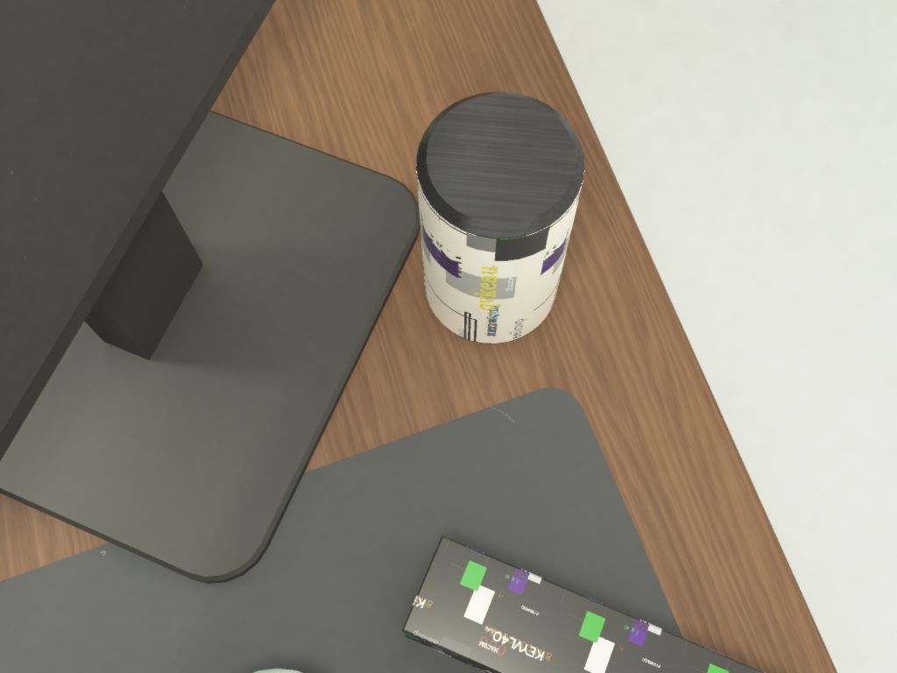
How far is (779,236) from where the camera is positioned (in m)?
1.28

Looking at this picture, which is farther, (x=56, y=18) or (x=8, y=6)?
(x=56, y=18)

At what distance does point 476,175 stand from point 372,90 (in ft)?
0.60

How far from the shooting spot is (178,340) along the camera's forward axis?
18.59 inches

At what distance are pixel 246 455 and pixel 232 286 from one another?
86 millimetres

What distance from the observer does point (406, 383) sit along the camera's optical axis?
476 millimetres

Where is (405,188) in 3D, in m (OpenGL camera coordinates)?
(-0.022, 0.076, -0.501)

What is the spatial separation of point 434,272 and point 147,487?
163 millimetres

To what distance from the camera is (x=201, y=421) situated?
45.7cm

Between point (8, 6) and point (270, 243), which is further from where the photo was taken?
point (270, 243)

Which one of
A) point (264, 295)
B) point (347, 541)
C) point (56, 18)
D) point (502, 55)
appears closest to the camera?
point (56, 18)

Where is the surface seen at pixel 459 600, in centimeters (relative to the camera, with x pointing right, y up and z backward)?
(0.4, -10.8, -40.1)

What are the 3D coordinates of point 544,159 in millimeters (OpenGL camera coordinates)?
(37, 68, -380)

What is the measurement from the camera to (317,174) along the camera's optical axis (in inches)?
19.87

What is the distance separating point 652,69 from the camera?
53.98 inches

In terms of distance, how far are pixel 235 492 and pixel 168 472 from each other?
3.3 cm

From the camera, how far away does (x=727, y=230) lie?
1.28m

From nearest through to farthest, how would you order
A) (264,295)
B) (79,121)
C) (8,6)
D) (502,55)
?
(8,6), (79,121), (264,295), (502,55)

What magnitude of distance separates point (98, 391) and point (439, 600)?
192 millimetres

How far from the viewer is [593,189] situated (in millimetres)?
513

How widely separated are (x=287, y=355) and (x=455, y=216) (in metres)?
0.14

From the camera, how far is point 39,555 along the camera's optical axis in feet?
1.47

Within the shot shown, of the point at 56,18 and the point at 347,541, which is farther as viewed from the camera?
the point at 347,541
